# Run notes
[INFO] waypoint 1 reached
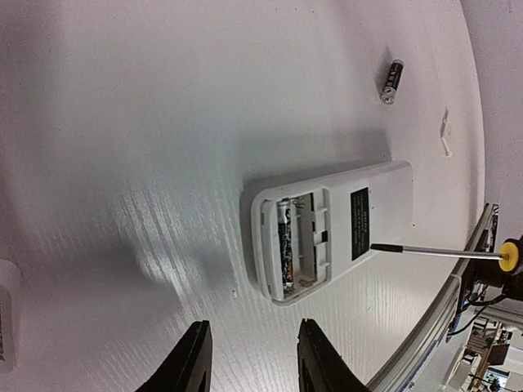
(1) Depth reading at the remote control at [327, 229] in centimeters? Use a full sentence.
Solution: Relative to the camera, the remote control at [327, 229] sits at a depth of 12.4 cm.
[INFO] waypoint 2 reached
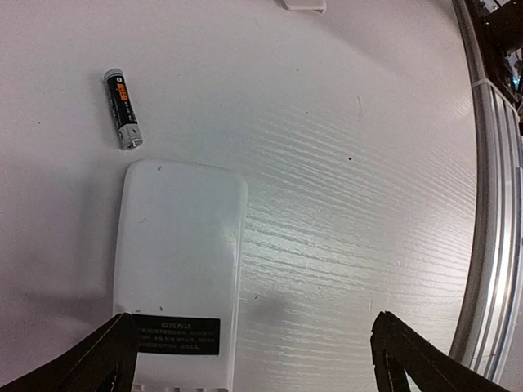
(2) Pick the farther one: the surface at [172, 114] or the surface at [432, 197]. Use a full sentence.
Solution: Between the surface at [172, 114] and the surface at [432, 197], the more distant from the lens is the surface at [432, 197].
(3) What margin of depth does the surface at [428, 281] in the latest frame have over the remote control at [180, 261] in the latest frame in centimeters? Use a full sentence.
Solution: With the remote control at [180, 261] in the latest frame set to zero depth, the surface at [428, 281] in the latest frame sits at 5.8 cm.
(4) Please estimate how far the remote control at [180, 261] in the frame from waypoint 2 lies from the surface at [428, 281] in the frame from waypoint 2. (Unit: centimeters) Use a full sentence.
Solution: The surface at [428, 281] in the frame from waypoint 2 lies at a distance from the remote control at [180, 261] in the frame from waypoint 2 of about 16.8 cm.
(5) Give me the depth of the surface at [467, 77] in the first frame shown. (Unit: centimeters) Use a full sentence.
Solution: The z-distance from the camera to the surface at [467, 77] in the first frame shown is 34.5 cm.
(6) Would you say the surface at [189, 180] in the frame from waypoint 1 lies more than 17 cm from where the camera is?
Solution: no
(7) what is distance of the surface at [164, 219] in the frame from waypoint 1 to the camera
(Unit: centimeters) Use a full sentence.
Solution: The scene depth at the surface at [164, 219] in the frame from waypoint 1 is 9.9 cm.
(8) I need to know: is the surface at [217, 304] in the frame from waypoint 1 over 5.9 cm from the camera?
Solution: yes
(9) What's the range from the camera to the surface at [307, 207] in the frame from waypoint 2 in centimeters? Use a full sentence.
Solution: From where the picture was taken, the surface at [307, 207] in the frame from waypoint 2 is about 14.5 cm away.
